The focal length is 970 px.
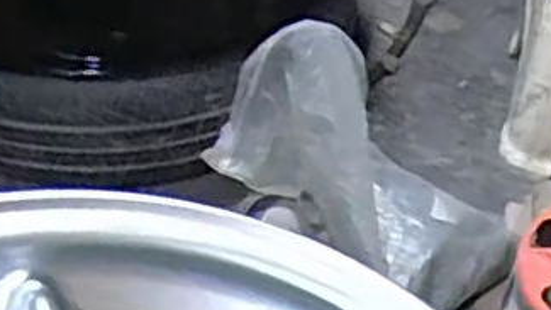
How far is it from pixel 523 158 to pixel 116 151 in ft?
1.39

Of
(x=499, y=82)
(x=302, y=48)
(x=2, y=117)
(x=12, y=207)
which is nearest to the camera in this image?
(x=12, y=207)

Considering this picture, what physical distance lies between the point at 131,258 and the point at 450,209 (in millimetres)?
473

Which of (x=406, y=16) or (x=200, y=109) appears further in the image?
(x=406, y=16)

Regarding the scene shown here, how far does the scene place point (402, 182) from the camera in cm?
87.5

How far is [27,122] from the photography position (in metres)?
0.94

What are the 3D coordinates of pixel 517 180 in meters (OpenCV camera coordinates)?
(0.259, 0.027, 1.022)

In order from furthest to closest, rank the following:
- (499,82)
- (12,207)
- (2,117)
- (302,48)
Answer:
(499,82), (2,117), (302,48), (12,207)

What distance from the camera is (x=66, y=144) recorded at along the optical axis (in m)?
0.94

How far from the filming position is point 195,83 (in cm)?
94.4

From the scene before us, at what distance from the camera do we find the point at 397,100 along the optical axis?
1.11 meters

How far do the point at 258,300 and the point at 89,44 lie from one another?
570mm

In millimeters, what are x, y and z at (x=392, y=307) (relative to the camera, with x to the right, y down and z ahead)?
(54, 71, 447)

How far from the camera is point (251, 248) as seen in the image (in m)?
0.45

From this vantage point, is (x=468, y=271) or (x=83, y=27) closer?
(x=468, y=271)

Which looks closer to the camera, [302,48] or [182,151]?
[302,48]

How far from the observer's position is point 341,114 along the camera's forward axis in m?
0.81

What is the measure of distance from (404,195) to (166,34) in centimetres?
29.0

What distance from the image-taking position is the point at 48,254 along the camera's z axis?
0.43 meters

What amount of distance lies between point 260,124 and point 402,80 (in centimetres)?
36.3

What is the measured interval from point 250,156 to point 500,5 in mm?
549

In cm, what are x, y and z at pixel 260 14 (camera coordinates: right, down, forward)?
(-1.5, -14.5, 100.8)

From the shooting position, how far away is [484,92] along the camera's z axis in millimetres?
1126
